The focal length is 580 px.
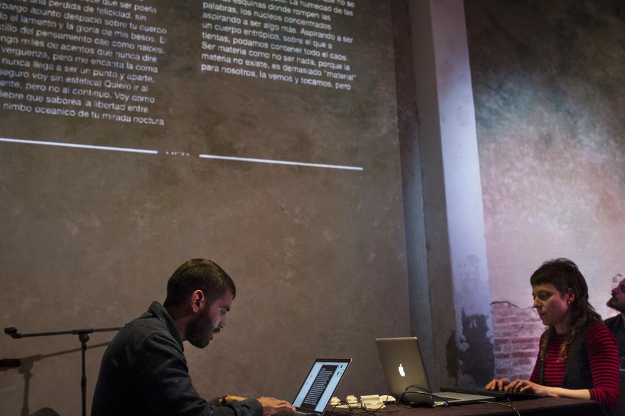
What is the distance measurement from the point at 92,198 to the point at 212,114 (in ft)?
3.31

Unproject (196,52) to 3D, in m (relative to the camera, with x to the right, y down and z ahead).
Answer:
(-0.84, -1.13, 4.26)

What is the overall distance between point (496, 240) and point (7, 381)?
12.2 feet

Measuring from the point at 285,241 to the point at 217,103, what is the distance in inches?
43.8

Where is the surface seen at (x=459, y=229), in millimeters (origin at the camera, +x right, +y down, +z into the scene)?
(1116, 162, 4383)

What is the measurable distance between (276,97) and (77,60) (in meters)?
1.39

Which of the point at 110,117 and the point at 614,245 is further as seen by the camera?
the point at 614,245

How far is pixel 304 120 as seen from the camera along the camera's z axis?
445 centimetres

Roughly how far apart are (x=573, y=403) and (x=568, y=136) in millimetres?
3831

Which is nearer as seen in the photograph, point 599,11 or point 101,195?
point 101,195

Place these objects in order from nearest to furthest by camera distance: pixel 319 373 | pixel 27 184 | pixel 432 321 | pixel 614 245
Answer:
pixel 319 373
pixel 27 184
pixel 432 321
pixel 614 245

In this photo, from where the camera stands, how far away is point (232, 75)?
433cm

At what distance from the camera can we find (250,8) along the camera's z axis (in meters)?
4.46

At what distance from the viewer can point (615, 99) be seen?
224 inches

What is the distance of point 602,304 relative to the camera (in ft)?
16.7

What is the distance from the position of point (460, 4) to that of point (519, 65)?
0.97 m

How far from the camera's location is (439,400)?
233 cm

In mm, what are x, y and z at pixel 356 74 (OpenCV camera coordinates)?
(356, -1082, 4700)

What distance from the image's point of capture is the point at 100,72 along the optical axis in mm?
3974

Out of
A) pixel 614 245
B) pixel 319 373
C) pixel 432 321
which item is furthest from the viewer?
pixel 614 245

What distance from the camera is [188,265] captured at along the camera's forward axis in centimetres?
226

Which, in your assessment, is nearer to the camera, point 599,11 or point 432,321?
point 432,321

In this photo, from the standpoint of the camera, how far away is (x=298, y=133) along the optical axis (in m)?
4.43
